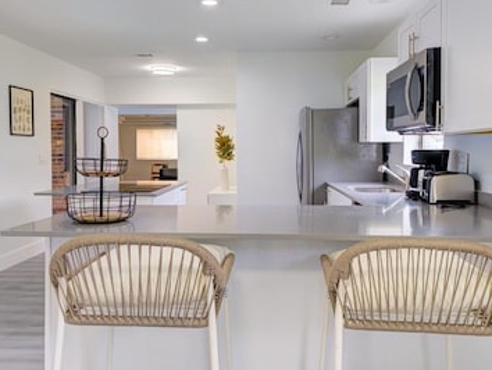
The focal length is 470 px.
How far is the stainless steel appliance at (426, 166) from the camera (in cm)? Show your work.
Edge pixels: (418, 148), (418, 198)
Actual span: about 30.7 cm
Span in pixels = 198 - 148 = 50 px
Depth = focal length * actual span / span in pixels = 470 * 30.7 / 50 = 288.6 cm
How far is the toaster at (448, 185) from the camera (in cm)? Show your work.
Edge pixels: (421, 187), (476, 187)
Actual span: about 30.1 cm
Span in pixels = 476 - 421 = 55 px
Depth = focal length * actual span / span in pixels = 470 * 30.1 / 55 = 257.2 cm
